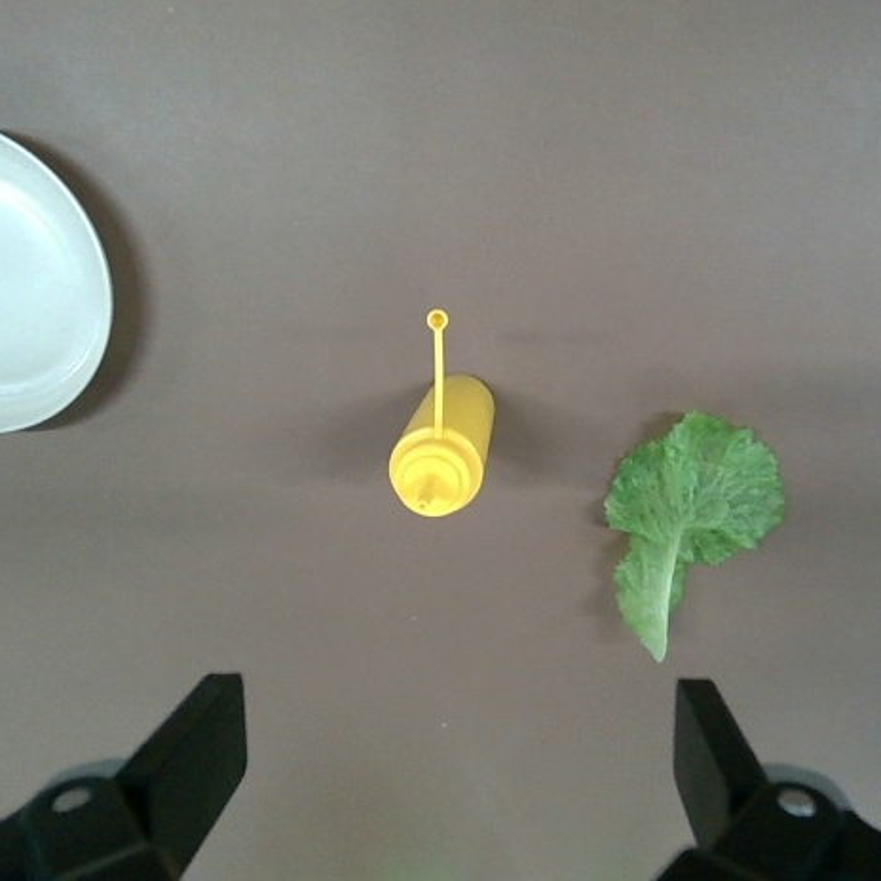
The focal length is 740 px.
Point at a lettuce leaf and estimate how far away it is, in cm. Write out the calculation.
Location: (697, 496)
Edge pixels: (617, 589), (751, 432)
Apparent size = √((751 - 617)² + (589 - 432)²) = 206 px
Real size ≈ 14.4 cm
Distance = focal length · real size / apparent size = 740 · 14.4 / 206 = 51.7 cm
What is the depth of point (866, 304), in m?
0.485
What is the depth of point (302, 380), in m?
0.503
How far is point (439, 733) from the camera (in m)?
0.578
